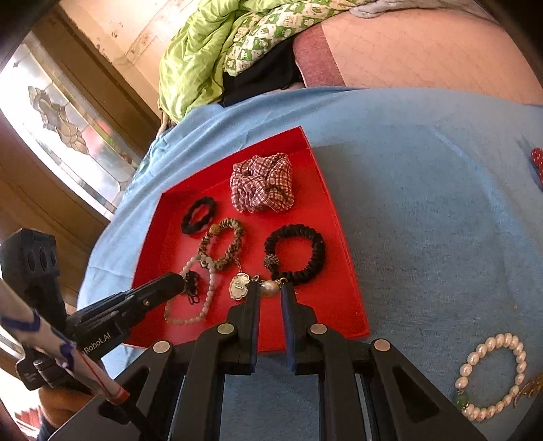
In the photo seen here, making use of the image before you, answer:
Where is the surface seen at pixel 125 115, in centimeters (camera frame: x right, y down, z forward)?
(-72.0, -60.3, 74.1)

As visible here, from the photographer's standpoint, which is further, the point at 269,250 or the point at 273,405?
the point at 269,250

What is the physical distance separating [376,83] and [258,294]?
45.6 cm

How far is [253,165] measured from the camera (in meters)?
0.226

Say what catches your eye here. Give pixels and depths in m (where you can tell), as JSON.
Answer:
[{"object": "blue cloth", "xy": [424, 203], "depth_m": 0.143}, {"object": "pearl bracelet", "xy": [470, 359]}, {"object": "red tray", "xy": [325, 308], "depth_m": 0.140}]

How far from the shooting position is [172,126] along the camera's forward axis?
660 millimetres

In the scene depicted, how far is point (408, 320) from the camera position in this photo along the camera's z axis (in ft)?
0.353

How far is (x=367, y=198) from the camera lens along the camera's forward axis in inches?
6.90

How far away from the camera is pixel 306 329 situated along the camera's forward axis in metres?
0.079

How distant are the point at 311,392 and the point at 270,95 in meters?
0.496

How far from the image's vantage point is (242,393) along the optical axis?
12.7cm

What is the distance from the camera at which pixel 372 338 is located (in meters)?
0.113

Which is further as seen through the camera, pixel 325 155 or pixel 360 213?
pixel 325 155

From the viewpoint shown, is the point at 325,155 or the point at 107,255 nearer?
the point at 325,155

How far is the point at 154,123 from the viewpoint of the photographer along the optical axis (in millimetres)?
889

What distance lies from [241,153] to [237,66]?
36.7 cm

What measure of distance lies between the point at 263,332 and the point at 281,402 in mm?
59

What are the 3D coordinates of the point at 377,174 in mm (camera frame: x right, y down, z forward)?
(110, -60, 183)
